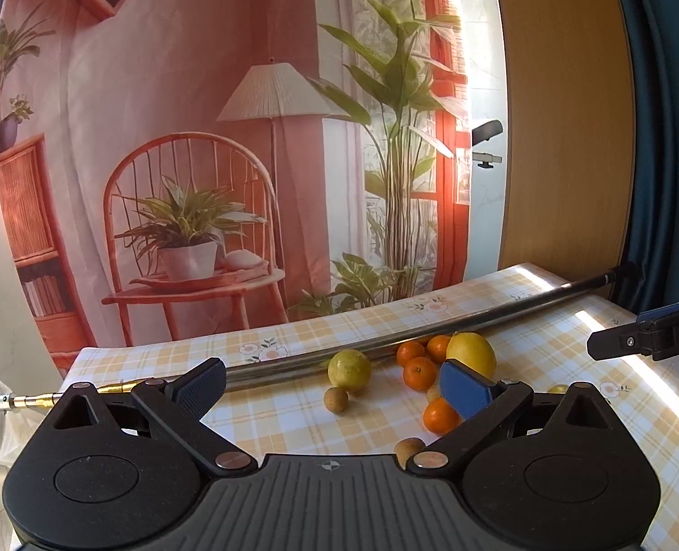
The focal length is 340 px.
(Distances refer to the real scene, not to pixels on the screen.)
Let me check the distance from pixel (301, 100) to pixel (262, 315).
around 51.3 centimetres
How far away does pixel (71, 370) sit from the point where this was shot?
around 38.0 centimetres
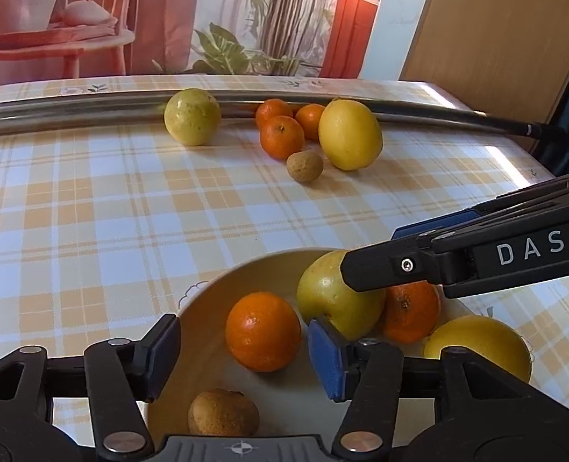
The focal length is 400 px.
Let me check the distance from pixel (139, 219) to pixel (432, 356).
around 19.6 centimetres
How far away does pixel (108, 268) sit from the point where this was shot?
around 21.7 centimetres
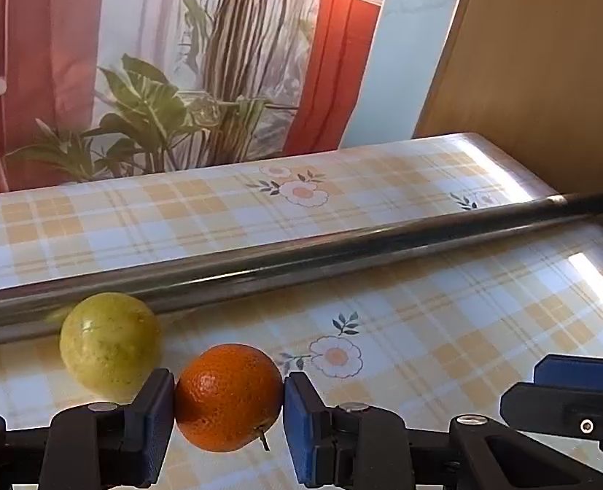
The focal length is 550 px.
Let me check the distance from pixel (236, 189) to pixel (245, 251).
around 12.1 centimetres
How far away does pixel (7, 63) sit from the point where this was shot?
around 53.7 centimetres
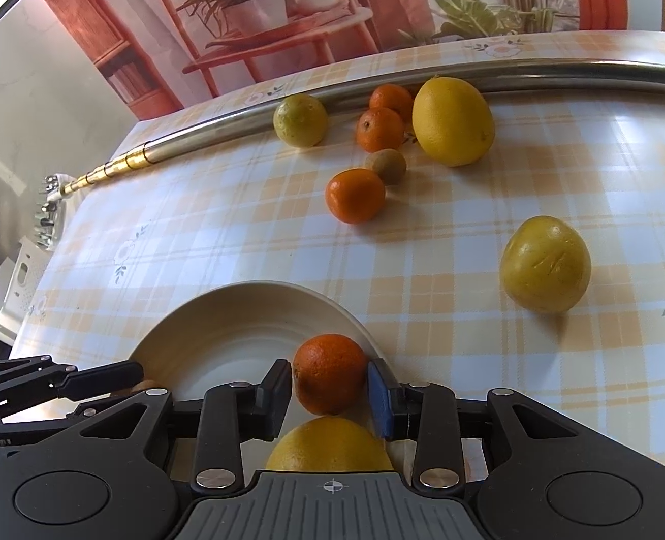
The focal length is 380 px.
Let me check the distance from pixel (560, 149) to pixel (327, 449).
around 24.5 centimetres
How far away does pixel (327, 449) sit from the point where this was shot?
around 12.2 centimetres
